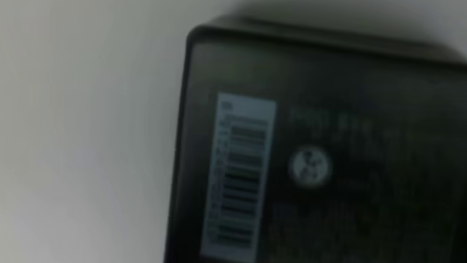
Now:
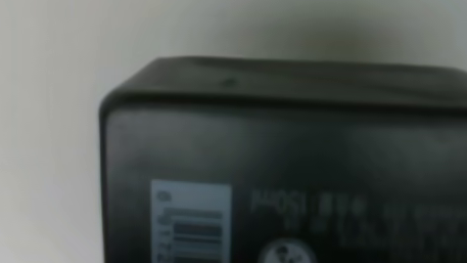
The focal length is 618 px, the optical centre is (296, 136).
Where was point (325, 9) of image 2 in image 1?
out of view
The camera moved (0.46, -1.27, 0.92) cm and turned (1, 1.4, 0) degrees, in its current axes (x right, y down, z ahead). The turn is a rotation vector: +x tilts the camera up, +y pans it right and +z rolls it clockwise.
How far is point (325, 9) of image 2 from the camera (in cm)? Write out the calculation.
Match in image 1: out of view, so can't triangulate
Depth by eye ≈ 12.8 cm
